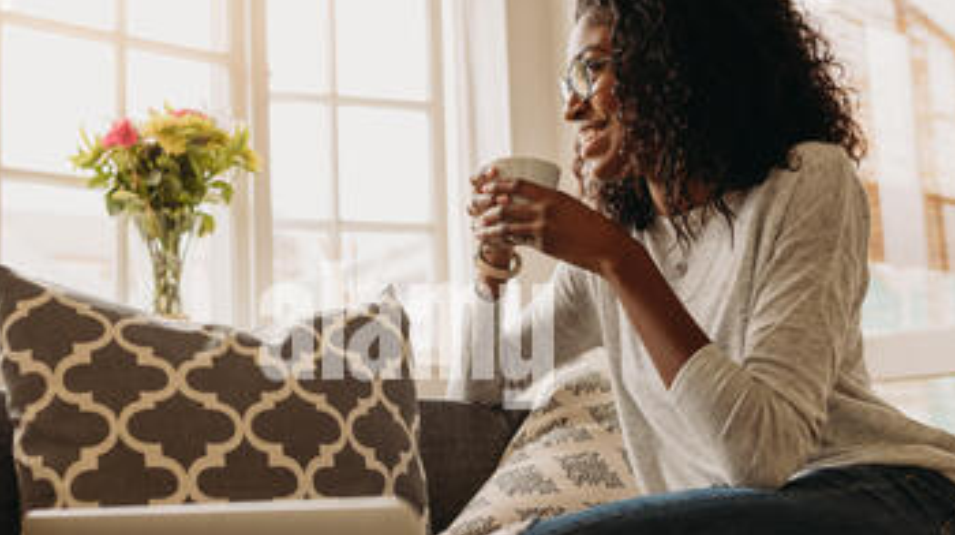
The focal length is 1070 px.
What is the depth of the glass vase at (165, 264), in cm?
203.3
